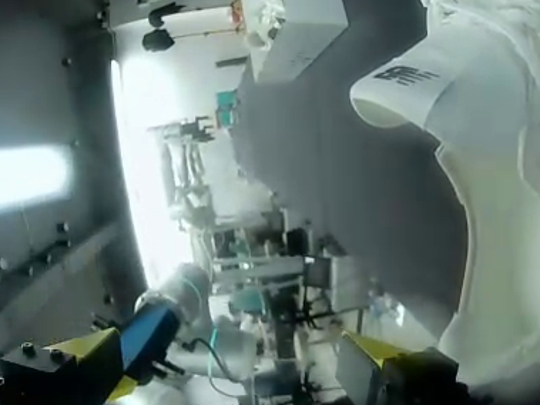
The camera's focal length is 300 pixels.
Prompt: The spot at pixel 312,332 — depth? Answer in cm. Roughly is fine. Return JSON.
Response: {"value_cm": 321}

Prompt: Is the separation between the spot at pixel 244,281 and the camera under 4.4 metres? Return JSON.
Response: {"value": true}

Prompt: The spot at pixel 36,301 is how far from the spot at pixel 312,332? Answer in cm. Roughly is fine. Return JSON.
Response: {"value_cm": 293}

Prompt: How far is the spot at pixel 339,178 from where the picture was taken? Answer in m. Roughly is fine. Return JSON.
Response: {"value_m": 0.56}

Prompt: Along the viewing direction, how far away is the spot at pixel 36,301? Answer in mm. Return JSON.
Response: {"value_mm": 1974}

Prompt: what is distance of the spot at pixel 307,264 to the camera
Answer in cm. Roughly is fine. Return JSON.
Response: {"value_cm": 215}

